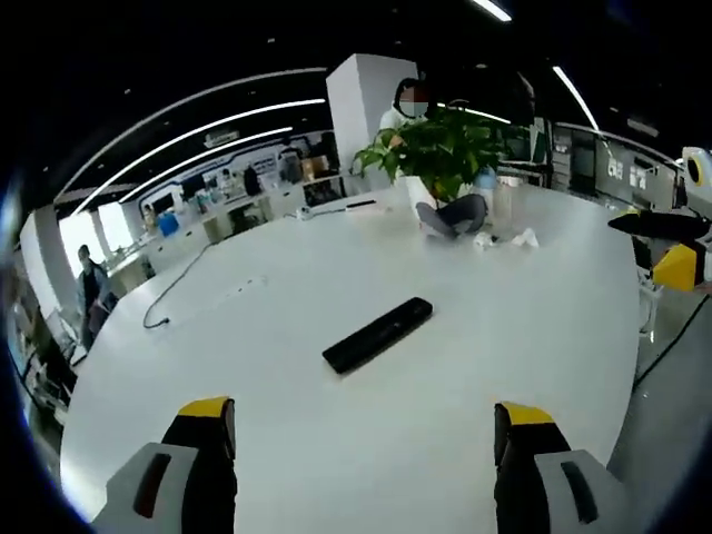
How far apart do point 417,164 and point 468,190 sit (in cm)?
15.3

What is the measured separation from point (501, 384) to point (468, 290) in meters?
0.17

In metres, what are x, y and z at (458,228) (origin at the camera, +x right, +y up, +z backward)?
(0.217, 0.133, -0.521)

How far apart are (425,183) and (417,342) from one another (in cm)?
41.2

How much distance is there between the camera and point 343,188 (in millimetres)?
2920

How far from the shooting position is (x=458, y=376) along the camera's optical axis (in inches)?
8.64

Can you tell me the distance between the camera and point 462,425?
0.17 meters

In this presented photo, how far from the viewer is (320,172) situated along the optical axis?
2.58 metres

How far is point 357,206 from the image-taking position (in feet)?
2.88

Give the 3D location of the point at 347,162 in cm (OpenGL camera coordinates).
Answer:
(-25.9, 155.3, -272.0)

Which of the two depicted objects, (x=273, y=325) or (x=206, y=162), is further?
(x=206, y=162)

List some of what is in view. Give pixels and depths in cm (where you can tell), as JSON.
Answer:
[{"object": "white table", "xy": [334, 267], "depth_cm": 46.8}, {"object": "cable", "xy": [174, 284]}, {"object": "potted green plant", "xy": [445, 155], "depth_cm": 45.5}, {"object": "black remote control", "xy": [378, 334], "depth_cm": 27.7}]

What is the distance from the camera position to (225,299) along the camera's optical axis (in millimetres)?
431

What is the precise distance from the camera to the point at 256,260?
0.58 metres

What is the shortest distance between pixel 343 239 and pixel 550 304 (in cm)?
48.9

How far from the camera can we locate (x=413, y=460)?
155 mm

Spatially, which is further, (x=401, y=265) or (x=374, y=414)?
(x=401, y=265)

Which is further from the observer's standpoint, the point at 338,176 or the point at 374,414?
the point at 338,176
